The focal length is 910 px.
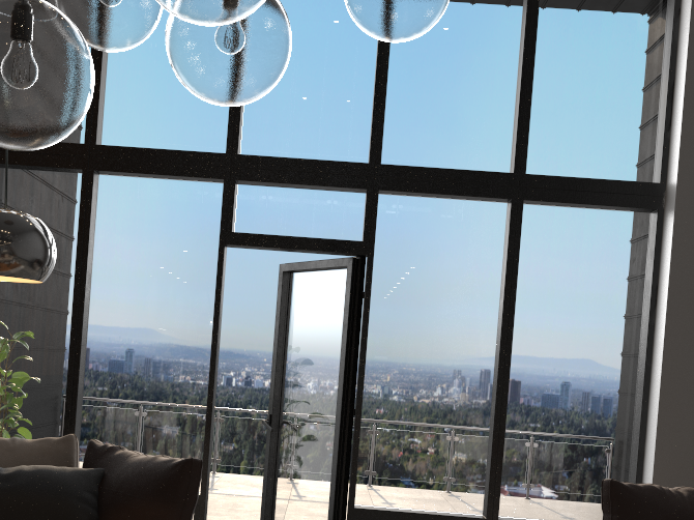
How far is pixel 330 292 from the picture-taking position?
5745mm

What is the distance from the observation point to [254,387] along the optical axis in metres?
22.7

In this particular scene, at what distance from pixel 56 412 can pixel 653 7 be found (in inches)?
171

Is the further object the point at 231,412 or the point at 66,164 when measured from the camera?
the point at 231,412

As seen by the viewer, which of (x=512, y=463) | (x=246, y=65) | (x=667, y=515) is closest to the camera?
(x=246, y=65)

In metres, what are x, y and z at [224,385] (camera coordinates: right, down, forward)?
(-3.13, 3.20, 22.78)

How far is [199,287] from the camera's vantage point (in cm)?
551

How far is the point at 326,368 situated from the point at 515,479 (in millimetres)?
1335

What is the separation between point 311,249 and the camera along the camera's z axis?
5.45 metres

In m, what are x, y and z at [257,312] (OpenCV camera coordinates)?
(-2.28, 1.33, 22.94)

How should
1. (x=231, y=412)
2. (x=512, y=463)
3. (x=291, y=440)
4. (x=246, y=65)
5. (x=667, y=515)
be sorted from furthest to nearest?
(x=231, y=412)
(x=291, y=440)
(x=512, y=463)
(x=667, y=515)
(x=246, y=65)

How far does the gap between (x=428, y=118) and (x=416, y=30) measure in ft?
12.0

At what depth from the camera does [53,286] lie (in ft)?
18.0

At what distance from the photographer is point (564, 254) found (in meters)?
5.59

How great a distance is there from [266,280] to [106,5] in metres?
21.1

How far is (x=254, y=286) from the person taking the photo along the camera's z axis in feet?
75.6

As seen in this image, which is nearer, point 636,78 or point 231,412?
point 636,78

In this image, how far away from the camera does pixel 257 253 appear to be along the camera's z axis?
2314 centimetres

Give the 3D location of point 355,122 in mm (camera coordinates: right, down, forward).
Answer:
(48, -819, 5656)

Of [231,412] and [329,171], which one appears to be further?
[231,412]

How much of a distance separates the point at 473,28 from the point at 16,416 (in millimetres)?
3651

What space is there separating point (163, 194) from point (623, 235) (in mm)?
2789

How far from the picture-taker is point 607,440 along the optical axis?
5469 millimetres
